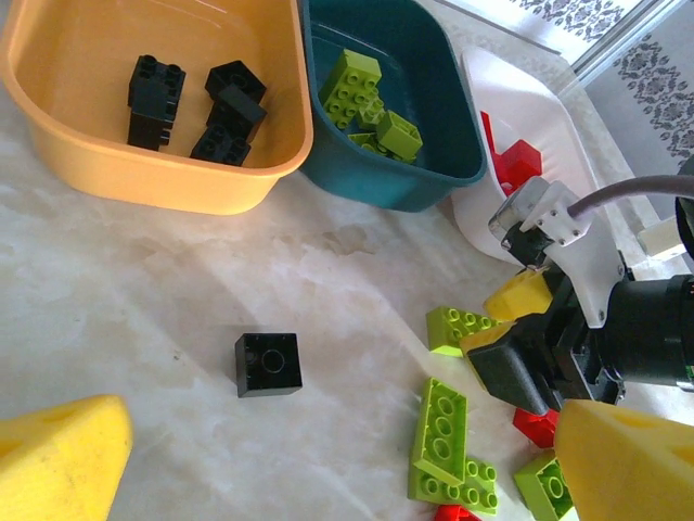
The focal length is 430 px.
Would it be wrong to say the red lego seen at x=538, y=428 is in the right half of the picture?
No
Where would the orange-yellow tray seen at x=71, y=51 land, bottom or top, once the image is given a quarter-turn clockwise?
Top
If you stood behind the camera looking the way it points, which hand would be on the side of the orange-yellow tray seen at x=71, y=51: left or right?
Left
